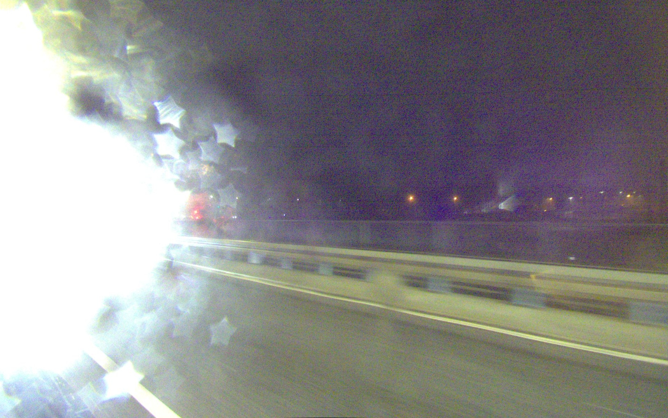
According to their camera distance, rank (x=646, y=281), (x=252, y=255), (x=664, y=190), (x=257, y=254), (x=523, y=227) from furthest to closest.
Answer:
(x=664, y=190) > (x=252, y=255) > (x=257, y=254) > (x=523, y=227) > (x=646, y=281)

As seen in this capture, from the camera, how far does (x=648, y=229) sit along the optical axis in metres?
6.12

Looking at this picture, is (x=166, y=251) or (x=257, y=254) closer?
(x=257, y=254)

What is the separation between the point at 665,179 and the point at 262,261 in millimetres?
56540

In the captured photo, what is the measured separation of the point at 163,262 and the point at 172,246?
4.45 metres

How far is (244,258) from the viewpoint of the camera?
35.0 feet

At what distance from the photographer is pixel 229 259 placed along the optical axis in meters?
10.4

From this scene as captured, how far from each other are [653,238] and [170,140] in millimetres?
7845

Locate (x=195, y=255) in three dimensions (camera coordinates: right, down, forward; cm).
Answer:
(-463, 161, 1200)

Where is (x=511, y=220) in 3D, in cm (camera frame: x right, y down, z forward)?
(398, 27, 756)

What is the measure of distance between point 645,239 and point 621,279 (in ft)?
9.88

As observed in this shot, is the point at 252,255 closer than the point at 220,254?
Yes

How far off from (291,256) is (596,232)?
244 inches

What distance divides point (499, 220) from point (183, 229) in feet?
56.9

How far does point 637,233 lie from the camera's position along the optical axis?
6250 millimetres

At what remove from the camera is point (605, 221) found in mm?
6477

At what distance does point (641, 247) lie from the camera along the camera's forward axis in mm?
6217

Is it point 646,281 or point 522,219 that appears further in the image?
point 522,219

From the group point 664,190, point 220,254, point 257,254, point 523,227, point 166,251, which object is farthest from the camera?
point 664,190

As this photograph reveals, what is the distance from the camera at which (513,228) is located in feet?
25.1

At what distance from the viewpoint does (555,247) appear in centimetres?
708

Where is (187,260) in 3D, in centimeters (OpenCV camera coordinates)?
(-443, 161, 1084)

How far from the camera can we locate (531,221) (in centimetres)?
732
